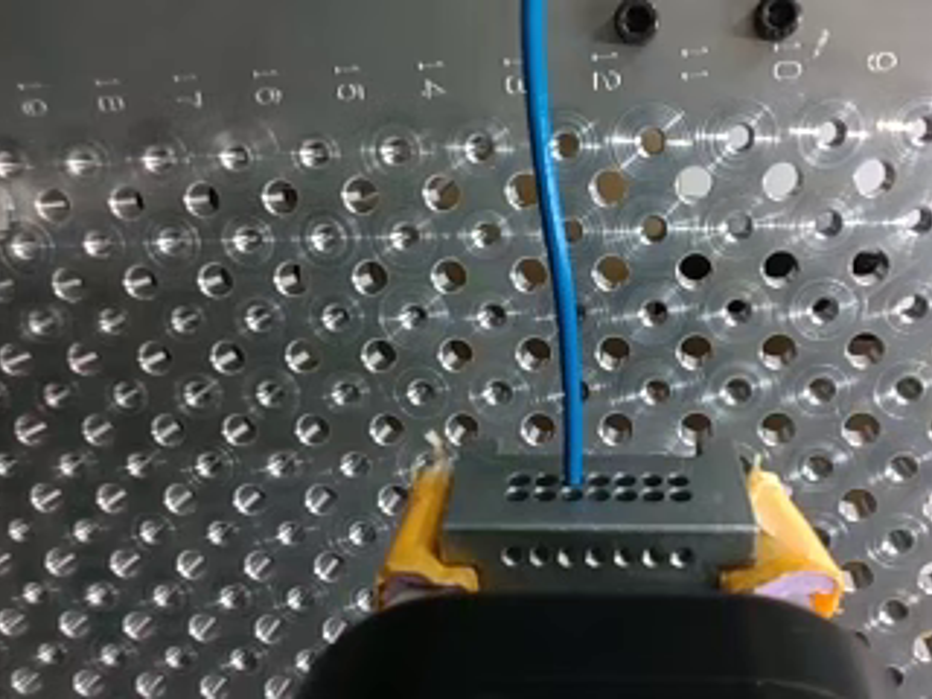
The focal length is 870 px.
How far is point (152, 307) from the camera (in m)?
0.226
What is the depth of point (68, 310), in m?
0.229
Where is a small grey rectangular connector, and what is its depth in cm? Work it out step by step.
Position in the image: (645, 531)
Edges: (448, 515), (756, 526)
Apparent size = √((756 − 448)² + (526 − 515)²) = 308 px
True size ≈ 4.0 cm
Depth = focal length × true size / apparent size = 870 × 4.0 / 308 = 11.3 cm
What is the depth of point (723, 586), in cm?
11.4
